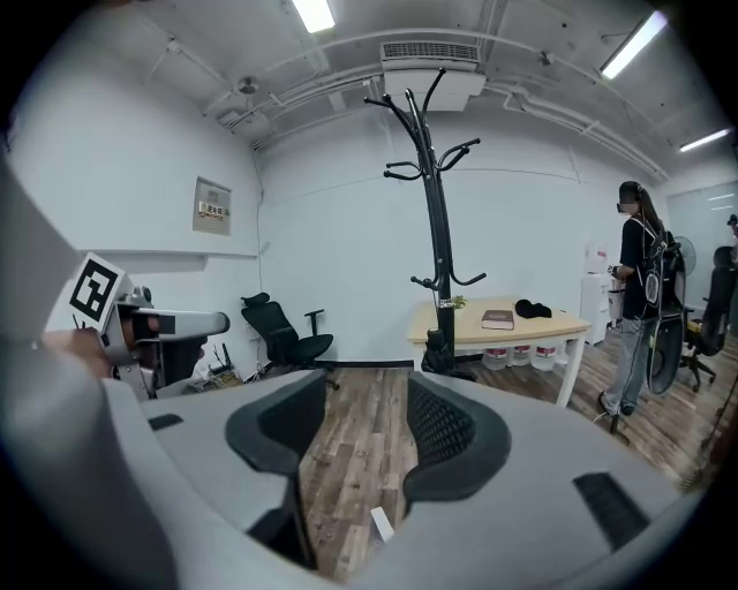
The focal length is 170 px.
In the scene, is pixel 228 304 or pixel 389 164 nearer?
pixel 389 164

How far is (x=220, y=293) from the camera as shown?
4.732 ft

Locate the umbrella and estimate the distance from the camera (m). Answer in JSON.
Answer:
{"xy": [437, 352], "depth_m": 0.436}

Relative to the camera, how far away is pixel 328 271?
6.068 feet

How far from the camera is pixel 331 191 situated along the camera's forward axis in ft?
5.79

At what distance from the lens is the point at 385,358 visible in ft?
6.14

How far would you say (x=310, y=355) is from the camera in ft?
4.64

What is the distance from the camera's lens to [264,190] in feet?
6.22

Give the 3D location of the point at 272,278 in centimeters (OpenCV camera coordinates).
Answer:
(-116.1, -14.8, 195.0)

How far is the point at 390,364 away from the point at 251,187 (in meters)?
2.76

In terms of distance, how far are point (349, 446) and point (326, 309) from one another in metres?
1.32

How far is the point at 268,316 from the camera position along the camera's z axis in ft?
5.66

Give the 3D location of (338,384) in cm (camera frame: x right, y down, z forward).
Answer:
(-30.7, 96.0, 163.8)

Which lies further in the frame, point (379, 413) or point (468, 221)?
point (468, 221)

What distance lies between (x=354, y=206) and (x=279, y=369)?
2.10 meters

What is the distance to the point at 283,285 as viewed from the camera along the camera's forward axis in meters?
1.94

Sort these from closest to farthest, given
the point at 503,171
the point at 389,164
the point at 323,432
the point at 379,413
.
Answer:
1. the point at 389,164
2. the point at 323,432
3. the point at 379,413
4. the point at 503,171

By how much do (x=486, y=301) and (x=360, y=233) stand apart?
1372mm
